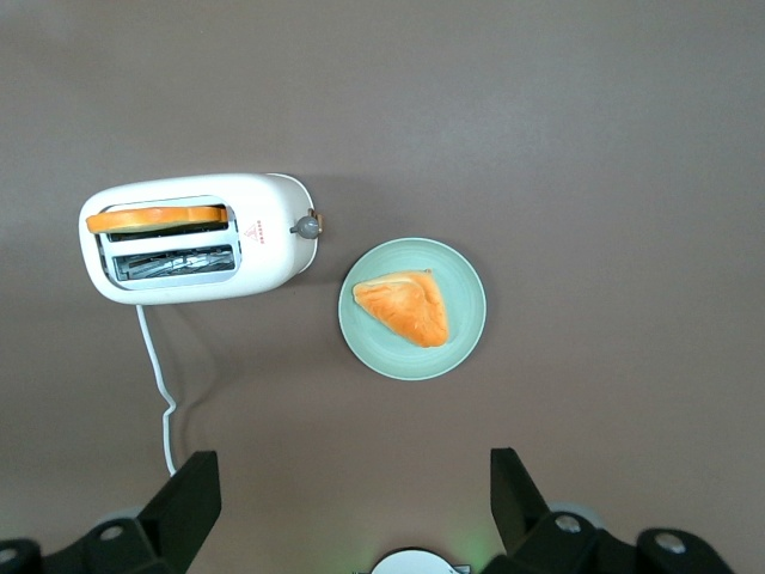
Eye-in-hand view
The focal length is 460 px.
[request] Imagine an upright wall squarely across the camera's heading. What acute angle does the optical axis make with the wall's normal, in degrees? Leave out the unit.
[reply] 79
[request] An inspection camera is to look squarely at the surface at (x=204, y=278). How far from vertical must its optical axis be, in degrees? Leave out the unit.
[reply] 27
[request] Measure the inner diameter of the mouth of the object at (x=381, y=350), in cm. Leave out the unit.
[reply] 18.6
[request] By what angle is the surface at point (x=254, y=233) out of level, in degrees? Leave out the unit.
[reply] 2
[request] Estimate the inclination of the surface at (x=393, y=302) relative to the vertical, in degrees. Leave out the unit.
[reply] 75
